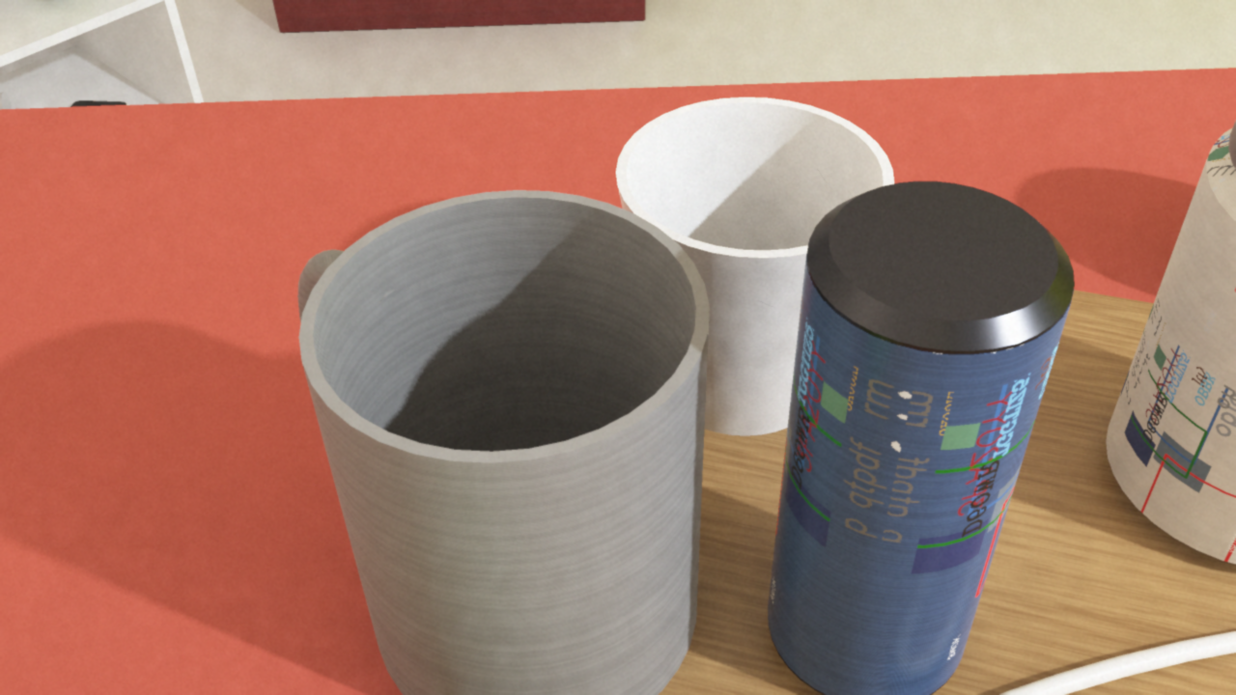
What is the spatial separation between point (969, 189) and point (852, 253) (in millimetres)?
35

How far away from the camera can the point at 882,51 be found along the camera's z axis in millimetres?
2221

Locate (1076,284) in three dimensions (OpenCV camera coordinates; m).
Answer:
(0.165, -0.023, 0.443)

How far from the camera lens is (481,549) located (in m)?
0.259

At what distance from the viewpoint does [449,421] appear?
34.7 centimetres

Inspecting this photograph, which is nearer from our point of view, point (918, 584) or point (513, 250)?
point (918, 584)

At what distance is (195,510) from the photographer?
1.226ft

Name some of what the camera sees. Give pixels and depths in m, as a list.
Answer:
- cup (747, 203): 0.402 m
- mug (507, 372): 0.344 m

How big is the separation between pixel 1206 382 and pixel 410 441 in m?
0.208

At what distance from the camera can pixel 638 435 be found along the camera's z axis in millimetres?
250

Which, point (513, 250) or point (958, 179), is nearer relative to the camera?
point (513, 250)

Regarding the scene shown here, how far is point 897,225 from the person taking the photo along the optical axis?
0.825ft

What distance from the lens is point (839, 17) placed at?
7.595ft

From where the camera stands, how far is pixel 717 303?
13.55 inches

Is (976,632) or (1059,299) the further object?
(976,632)

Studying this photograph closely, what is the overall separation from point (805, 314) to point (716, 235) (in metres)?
0.157

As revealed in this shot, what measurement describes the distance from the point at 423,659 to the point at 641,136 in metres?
0.166

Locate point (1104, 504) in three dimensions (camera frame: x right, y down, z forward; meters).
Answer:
(0.146, 0.047, 0.368)
